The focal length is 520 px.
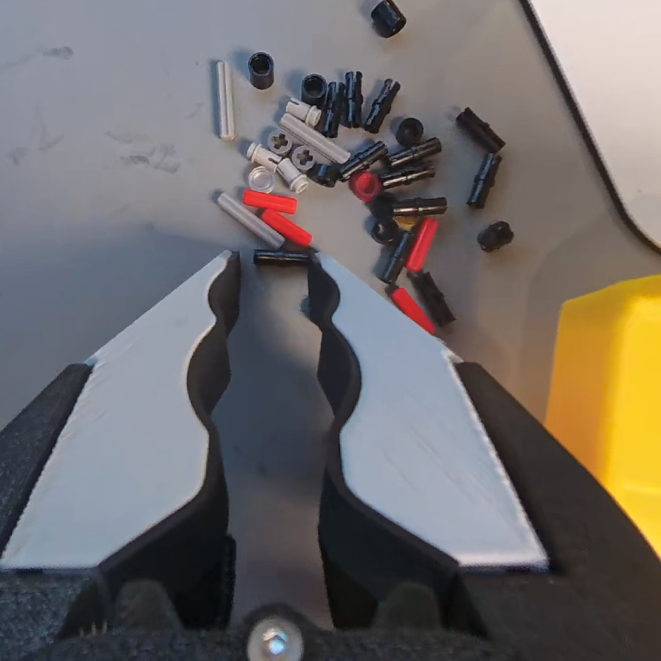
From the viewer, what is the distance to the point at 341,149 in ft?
0.50

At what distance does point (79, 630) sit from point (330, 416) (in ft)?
0.33

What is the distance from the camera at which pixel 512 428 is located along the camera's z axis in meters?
0.09

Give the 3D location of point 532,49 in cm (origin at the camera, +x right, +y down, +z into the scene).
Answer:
(6.1, -8.7, 16.4)

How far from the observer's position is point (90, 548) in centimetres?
6.3

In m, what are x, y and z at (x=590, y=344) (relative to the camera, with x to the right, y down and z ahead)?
(0.054, 0.003, 0.117)

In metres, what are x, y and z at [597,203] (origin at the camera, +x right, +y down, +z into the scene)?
(0.079, -0.039, 0.163)

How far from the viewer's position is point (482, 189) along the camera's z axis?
0.15 m

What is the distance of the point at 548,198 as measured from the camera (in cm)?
16.2

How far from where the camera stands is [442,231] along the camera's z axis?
0.16m

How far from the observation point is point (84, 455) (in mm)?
74

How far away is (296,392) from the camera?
153 mm

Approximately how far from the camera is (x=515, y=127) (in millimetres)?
162
